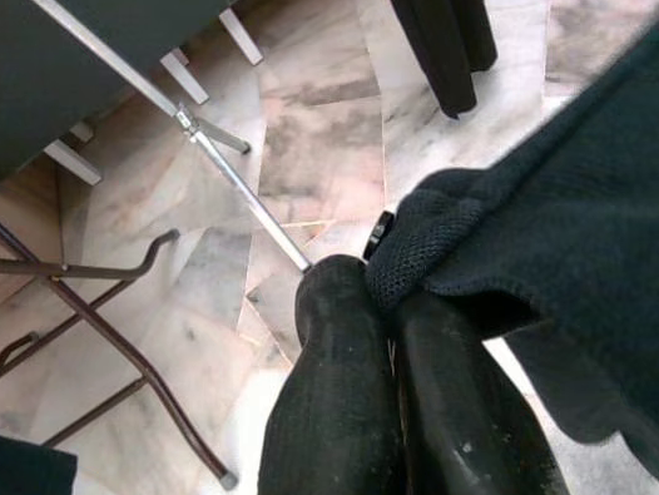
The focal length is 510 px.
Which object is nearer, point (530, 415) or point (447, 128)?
point (530, 415)

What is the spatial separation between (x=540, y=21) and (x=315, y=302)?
115.3cm

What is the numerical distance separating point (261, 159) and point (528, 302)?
3.861 feet

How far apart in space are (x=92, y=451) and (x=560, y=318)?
1.132 meters

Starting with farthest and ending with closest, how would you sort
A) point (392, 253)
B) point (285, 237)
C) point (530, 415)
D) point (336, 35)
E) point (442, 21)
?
point (336, 35), point (285, 237), point (442, 21), point (392, 253), point (530, 415)

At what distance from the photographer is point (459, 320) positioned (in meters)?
0.072

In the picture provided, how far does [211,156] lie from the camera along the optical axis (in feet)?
2.965

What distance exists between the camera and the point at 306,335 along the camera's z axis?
0.262 feet

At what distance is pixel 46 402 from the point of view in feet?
3.690

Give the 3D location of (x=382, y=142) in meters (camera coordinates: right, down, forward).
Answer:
(0.111, -0.219, 1.064)

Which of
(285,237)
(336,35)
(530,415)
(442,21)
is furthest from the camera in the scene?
(336,35)

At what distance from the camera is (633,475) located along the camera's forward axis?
62.1 cm

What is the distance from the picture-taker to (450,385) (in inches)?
2.41

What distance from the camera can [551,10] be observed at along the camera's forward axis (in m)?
1.043

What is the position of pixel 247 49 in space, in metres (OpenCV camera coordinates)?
(-0.220, -0.530, 1.378)

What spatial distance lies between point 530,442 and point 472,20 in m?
0.965

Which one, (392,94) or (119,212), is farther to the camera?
(119,212)

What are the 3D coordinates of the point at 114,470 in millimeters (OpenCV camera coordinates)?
(-409, 425, 952)

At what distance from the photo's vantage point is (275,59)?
1.403 m

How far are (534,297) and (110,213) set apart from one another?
146.0 centimetres

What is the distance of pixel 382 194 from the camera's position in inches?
39.08

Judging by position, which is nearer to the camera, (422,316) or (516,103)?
(422,316)

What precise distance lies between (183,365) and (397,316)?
993mm
